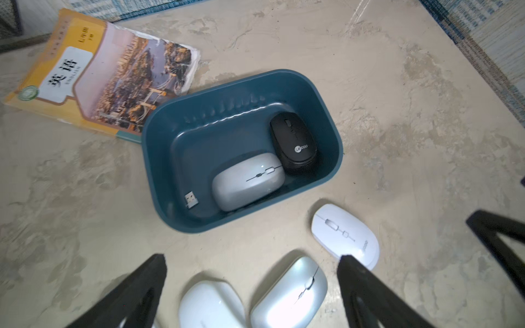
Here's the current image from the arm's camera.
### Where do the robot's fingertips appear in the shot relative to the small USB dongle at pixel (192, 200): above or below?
below

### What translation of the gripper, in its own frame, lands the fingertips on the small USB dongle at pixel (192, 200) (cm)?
8.8 cm left, 7.9 cm down, 14.7 cm forward

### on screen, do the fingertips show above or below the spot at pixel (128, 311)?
above

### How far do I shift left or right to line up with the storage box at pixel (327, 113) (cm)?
10.1 cm right

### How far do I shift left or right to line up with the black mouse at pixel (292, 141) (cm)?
5.7 cm right

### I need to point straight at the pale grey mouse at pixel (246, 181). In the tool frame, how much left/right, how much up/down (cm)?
1.0 cm left, 5.2 cm down

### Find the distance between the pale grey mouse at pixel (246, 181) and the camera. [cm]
25.3 cm

